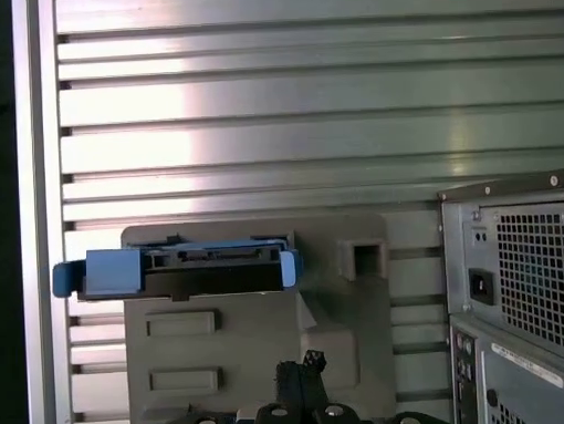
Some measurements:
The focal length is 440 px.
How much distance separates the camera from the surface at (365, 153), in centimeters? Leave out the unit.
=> 37.0
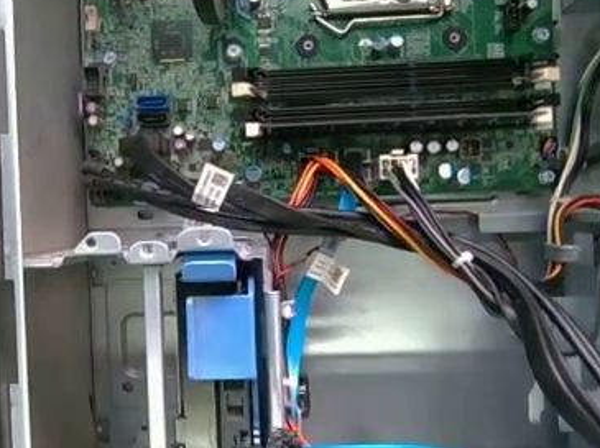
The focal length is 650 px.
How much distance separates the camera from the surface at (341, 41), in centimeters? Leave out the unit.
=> 34.1
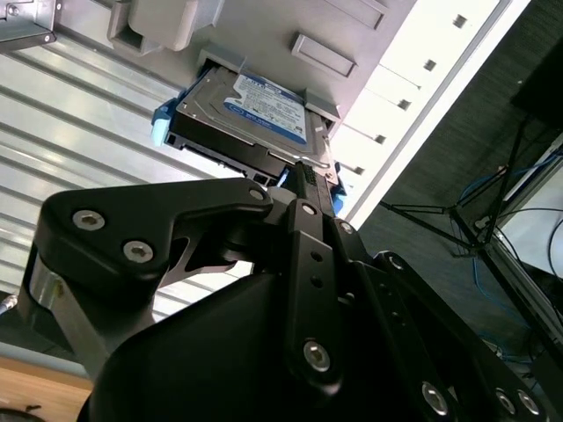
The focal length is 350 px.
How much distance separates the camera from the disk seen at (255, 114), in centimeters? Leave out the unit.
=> 22.6
